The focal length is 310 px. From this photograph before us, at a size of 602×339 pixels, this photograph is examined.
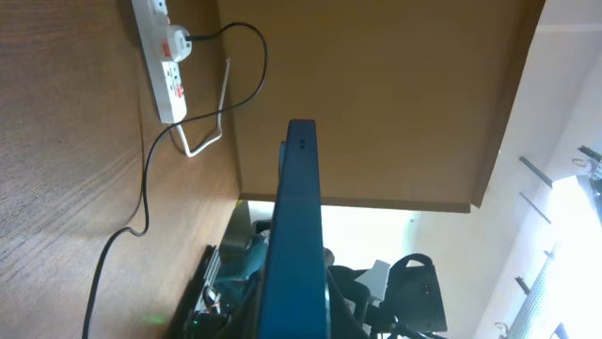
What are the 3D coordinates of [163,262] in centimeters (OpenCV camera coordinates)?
(-23.9, 15.9, 52.4)

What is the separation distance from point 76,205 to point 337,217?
271.6 cm

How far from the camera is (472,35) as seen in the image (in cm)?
76.3

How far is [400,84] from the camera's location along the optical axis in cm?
83.4

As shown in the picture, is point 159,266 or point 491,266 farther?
point 491,266

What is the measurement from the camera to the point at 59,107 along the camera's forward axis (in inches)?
12.23

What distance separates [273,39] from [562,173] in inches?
111.49

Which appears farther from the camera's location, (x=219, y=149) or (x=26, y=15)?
(x=219, y=149)

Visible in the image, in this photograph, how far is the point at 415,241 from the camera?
3.006m

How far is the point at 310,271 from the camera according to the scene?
0.256 ft

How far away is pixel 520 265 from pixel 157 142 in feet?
11.687

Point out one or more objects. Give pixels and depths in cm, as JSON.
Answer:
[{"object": "phone", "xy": [296, 234], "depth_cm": 8.9}]

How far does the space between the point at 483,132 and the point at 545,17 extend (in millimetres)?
1827

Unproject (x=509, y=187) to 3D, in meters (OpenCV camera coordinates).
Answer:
(1.808, 0.156, 2.636)

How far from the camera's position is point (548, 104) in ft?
7.519

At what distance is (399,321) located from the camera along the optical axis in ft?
0.864

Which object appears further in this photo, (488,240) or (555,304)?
(488,240)

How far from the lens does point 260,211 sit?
3088mm
